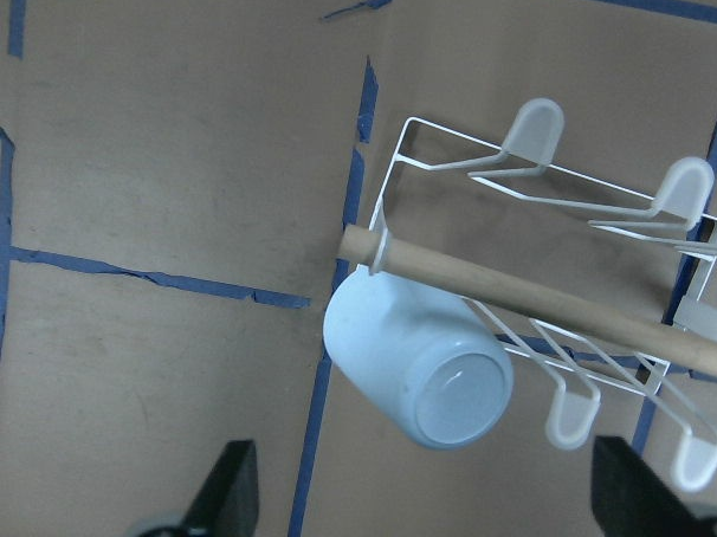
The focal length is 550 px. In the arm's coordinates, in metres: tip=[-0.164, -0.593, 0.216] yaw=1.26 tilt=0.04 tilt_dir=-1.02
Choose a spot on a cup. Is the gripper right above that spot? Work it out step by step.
Cup: at (404, 338)
Where the gripper would land: (415, 377)
Error right in the image: about -0.004 m
Error up in the image: about 0.011 m
Image right, in the arm's axes = (cos(yaw), sin(yaw)) = (cos(1.26), sin(1.26)) = (0.306, 0.952)
Image up, in the arm's axes = (-sin(yaw), cos(yaw)) = (-0.952, 0.306)
Move = error right * image right + error up * image up = -0.004 * (0.306, 0.952) + 0.011 * (-0.952, 0.306) = (-0.012, 0.000) m
Target = tip + move = (-0.164, -0.593) + (-0.012, 0.000) = (-0.176, -0.593) m
Distance to move = sqrt((-0.012)^2 + 0.000^2) = 0.012 m
Lined up (within 0.02 m)? 0.012 < 0.02, so yes
